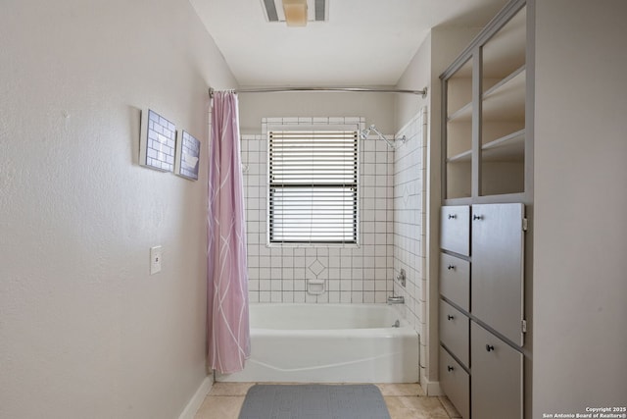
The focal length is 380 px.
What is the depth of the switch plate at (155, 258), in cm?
168.1
